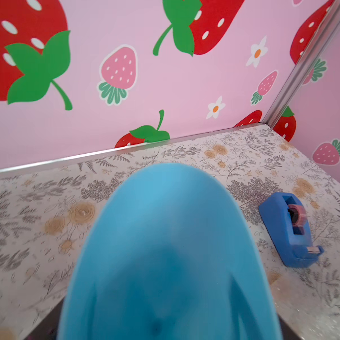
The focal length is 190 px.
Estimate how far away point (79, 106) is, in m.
0.332
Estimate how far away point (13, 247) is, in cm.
25.5
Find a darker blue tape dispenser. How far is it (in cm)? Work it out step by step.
Pixel: (291, 229)
Edges: (271, 239), (308, 222)
Size in the image = √((308 - 271)² + (239 - 222)²) = 41 px
Physical size ≈ 6.5 cm
Distance from the camera = focal length × physical size / size in the image = 190 × 6.5 / 41 = 30.1 cm
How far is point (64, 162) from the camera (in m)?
0.360
